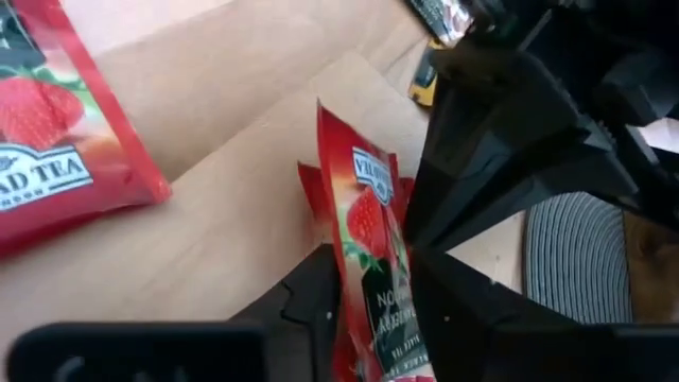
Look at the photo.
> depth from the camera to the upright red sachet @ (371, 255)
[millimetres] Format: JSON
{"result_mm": 117}
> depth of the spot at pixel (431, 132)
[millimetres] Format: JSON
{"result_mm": 144}
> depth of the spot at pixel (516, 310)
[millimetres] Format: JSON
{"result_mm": 62}
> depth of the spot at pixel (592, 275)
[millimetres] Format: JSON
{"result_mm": 212}
